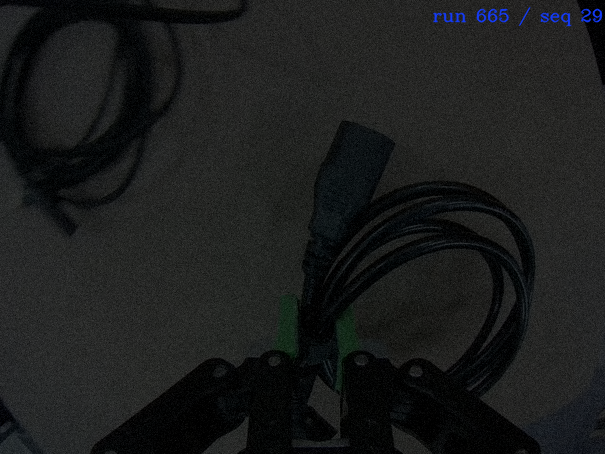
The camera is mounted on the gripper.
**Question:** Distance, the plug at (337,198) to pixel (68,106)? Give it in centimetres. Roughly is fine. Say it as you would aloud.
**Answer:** seventeen centimetres

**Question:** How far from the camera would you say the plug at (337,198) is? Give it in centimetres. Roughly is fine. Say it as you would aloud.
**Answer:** twelve centimetres

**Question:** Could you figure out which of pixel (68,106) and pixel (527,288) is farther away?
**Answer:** pixel (68,106)

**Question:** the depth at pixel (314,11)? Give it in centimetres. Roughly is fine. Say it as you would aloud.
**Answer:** fourteen centimetres

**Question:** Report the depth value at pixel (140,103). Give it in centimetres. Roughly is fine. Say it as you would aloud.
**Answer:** fifteen centimetres

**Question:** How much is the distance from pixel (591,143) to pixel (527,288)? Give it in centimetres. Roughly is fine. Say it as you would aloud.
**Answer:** twelve centimetres

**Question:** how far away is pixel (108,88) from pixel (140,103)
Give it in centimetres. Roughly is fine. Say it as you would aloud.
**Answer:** three centimetres

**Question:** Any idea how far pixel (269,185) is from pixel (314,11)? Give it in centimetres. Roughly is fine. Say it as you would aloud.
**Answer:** nine centimetres

